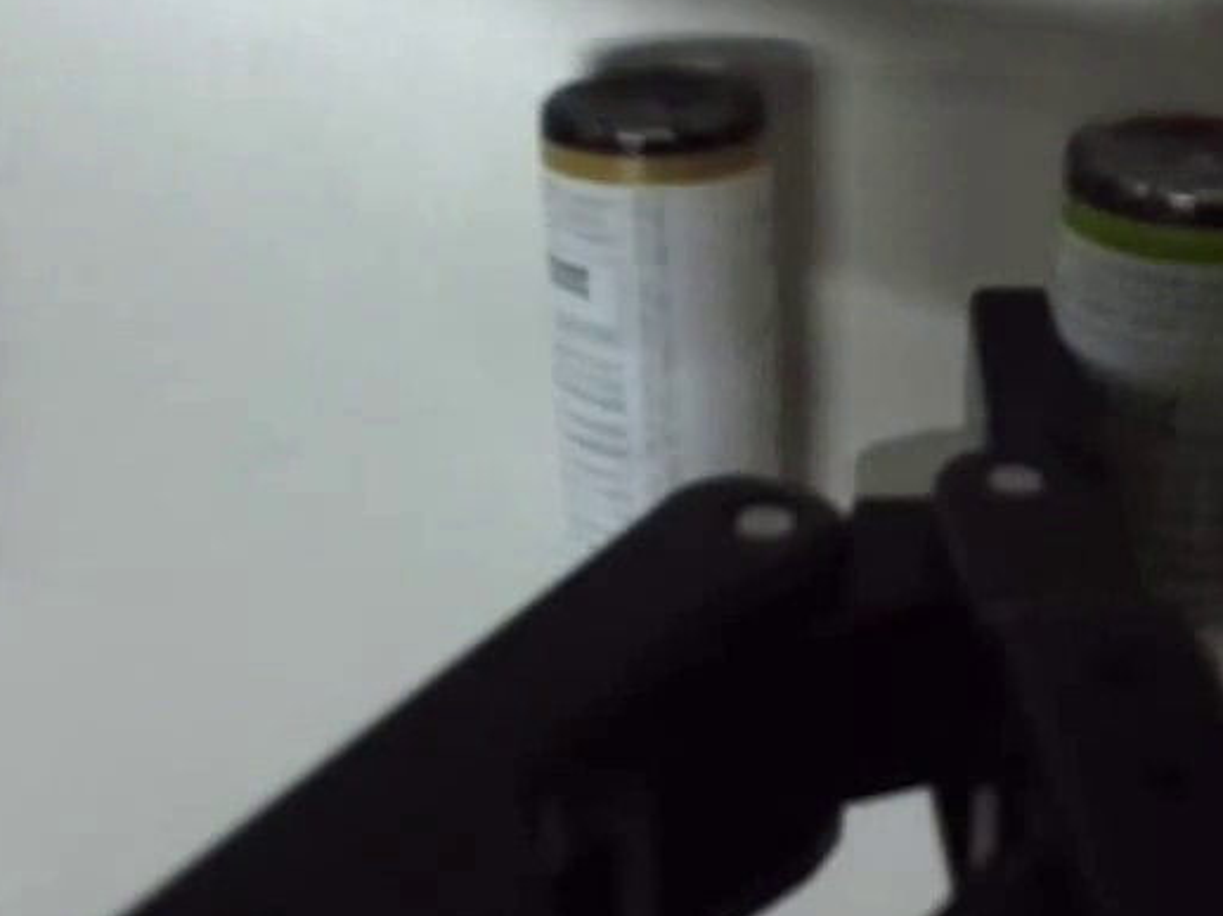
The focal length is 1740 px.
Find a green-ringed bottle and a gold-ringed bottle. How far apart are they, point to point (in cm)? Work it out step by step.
Green-ringed bottle: at (1198, 266), depth ≈ 15.1 cm
Gold-ringed bottle: at (665, 339), depth ≈ 17.9 cm
Offset across the image ≈ 5.0 cm
Depth offset = 17.9 - 15.1 = 2.8 cm
Total distance = √(offset across the image² + depth offset²) = √(5.0² + 2.8²) = 5.7 cm
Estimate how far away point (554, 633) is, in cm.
10.7
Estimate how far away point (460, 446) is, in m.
0.209
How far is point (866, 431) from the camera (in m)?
0.206
